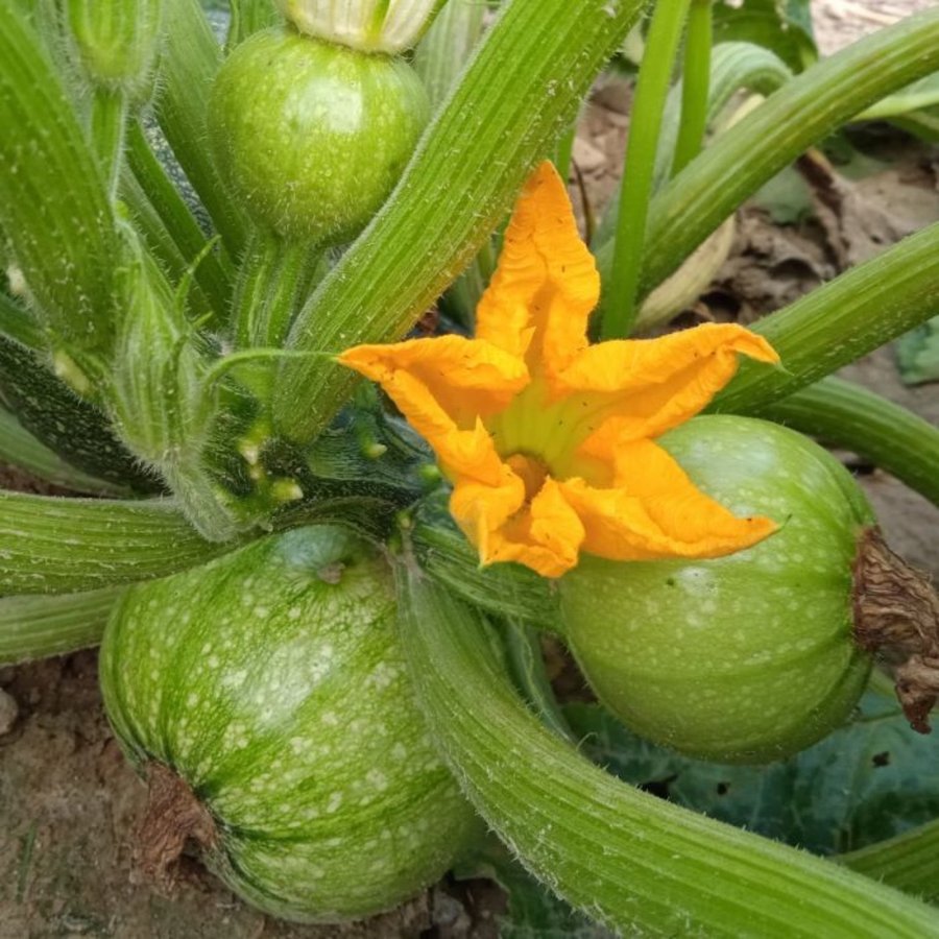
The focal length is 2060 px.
The orange flower petal near (655, 380) has a depth from the camera of 21.6 inches.
The orange flower petal near (655, 380) is approximately 1.0 inches in width.
From where the picture was taken, the speckled green squash near (289, 725) is about 25.1 inches away.
